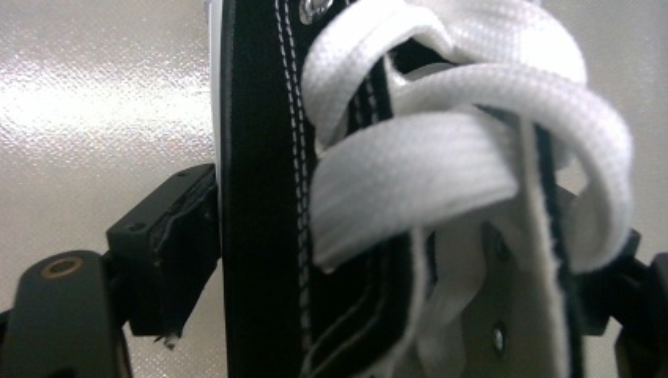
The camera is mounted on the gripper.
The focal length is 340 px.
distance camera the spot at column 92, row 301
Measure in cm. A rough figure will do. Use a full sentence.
From the lens, the spot at column 92, row 301 is about 6 cm away.
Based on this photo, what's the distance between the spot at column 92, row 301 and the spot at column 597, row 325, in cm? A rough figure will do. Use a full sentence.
Taking depth into account, the spot at column 92, row 301 and the spot at column 597, row 325 are 10 cm apart.
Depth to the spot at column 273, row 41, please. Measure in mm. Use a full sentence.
Along the camera's viewing axis, the spot at column 273, row 41 is 78 mm out.
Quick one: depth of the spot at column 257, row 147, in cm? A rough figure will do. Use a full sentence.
The spot at column 257, row 147 has a depth from the camera of 8 cm.
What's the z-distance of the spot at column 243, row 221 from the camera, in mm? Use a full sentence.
From the lens, the spot at column 243, row 221 is about 83 mm away.
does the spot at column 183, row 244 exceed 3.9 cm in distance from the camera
Yes
